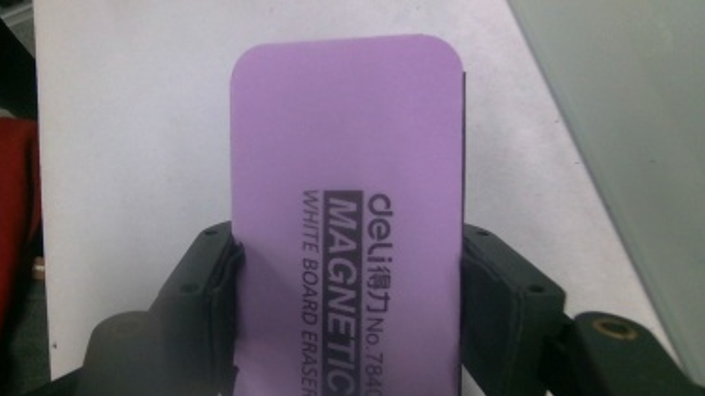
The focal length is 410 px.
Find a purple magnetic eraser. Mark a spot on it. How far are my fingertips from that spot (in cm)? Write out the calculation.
Where the fingertips would meet: pixel (337, 249), depth ≈ 11.2 cm
Purple magnetic eraser: pixel (347, 106), depth ≈ 8.6 cm
Ahead = object depth − fingertip depth = 8.6 − 11.2 = -2.6 cm
Right of the fingertips ≈ 0.0 cm
Down from the fingertips ≈ -3.2 cm
Total distance = √(ahead² + right² + down²) = √((-2.6)² + 0.0² + (-3.2)²) = 4.1 cm
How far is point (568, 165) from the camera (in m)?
0.130
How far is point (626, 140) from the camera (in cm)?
11.6
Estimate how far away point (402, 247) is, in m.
0.085
